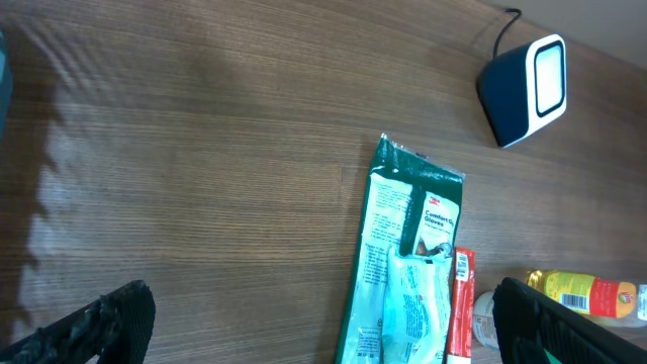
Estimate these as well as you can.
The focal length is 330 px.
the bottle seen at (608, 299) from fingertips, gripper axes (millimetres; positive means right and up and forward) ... (316, -204, 198)
